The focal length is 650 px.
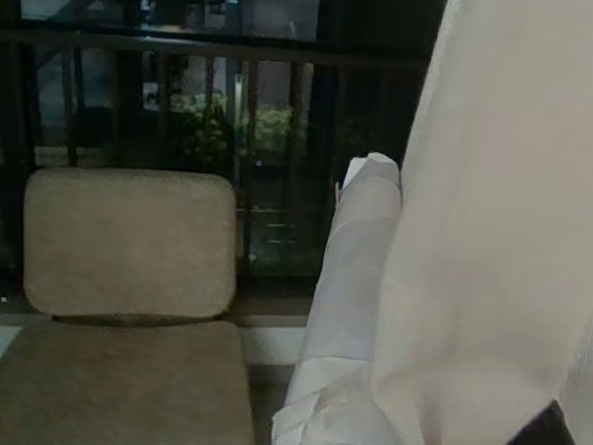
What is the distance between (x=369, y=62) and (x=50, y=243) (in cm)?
93.2

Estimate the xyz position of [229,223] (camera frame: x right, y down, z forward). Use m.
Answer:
(-0.167, 0.003, 1.686)

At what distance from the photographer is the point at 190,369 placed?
5.067 feet

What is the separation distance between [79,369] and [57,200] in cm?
40.3

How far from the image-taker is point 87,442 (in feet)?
4.40

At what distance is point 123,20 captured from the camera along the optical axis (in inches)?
66.21

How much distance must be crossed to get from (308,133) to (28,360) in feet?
2.96

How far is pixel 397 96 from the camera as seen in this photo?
1.80m

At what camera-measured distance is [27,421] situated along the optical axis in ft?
4.53

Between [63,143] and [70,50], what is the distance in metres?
0.25

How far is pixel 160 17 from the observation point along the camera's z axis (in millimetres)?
1682

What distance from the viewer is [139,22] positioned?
168.6 cm

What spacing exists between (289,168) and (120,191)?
0.48 m

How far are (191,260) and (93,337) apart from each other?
11.71 inches

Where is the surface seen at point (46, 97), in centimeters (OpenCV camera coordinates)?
(-64.7, -32.4, 175.1)

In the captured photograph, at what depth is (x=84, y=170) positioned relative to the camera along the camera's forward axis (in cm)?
163.2

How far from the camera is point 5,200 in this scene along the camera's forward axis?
1.87 m

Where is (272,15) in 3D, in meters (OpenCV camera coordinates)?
(-0.061, -0.532, 1.693)
